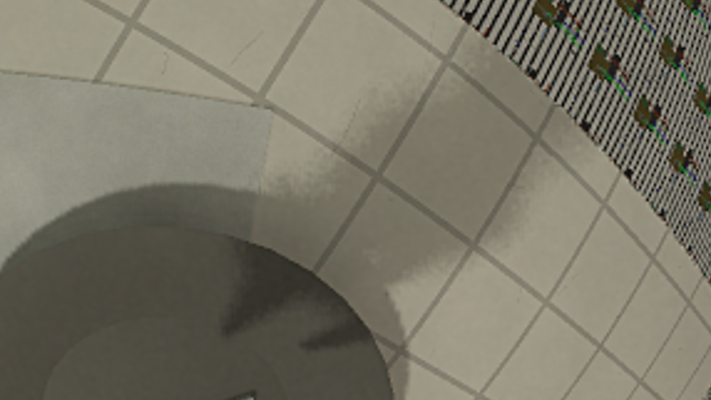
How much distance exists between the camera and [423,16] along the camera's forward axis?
20.7 centimetres

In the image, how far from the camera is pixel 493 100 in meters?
0.22

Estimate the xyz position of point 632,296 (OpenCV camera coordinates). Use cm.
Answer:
(16.0, 5.1, 27.1)

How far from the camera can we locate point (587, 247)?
0.25 metres

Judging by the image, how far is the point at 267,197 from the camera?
0.663 ft

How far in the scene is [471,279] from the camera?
0.23 metres

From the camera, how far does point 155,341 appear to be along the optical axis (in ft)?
0.64

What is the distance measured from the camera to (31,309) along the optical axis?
16.7cm

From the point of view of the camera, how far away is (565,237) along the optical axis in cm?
24.7

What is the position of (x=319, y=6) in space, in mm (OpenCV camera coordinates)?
(-11, -74, 194)
